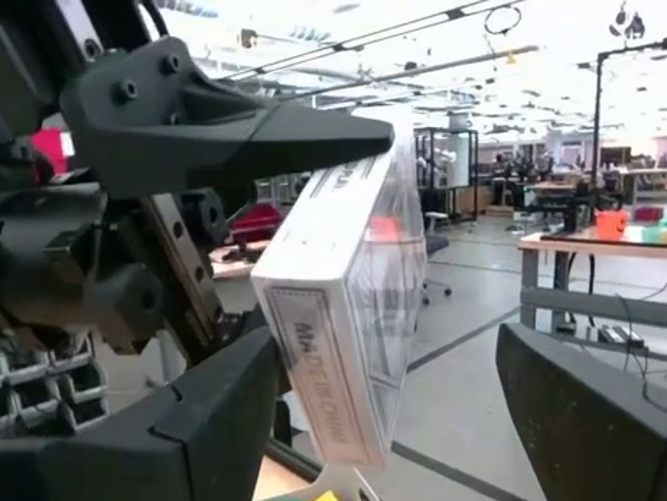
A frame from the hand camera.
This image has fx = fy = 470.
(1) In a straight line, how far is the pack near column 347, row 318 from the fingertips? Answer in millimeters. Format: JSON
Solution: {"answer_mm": 17}
